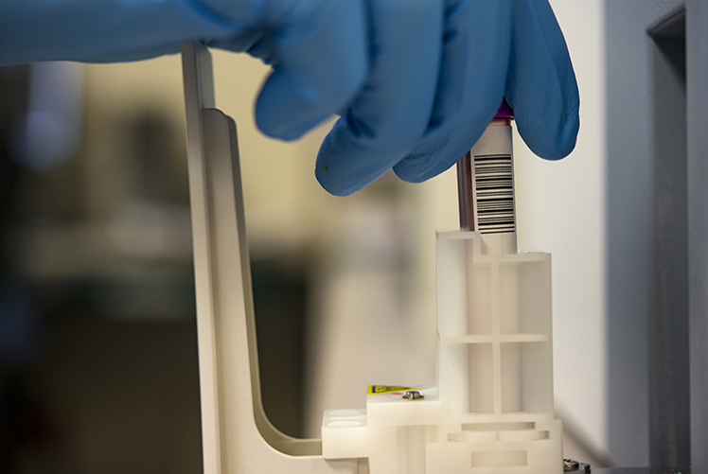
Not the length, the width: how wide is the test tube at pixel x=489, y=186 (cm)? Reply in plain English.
The test tube at pixel x=489, y=186 measures 1.2 cm across.

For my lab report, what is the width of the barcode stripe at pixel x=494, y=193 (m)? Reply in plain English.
The width of the barcode stripe at pixel x=494, y=193 is 0.008 m.

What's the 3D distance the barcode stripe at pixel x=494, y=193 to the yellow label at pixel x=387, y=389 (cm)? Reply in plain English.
Taking depth into account, the barcode stripe at pixel x=494, y=193 and the yellow label at pixel x=387, y=389 are 5.6 cm apart.

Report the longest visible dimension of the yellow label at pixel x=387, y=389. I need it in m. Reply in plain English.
The physical length of the yellow label at pixel x=387, y=389 comes to roughly 0.013 m.

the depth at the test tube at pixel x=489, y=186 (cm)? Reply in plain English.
Seen from the camera, the test tube at pixel x=489, y=186 lies at a depth of 14.6 cm.

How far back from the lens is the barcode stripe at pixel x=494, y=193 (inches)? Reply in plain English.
The barcode stripe at pixel x=494, y=193 lies at roughly 5.7 in from the camera.

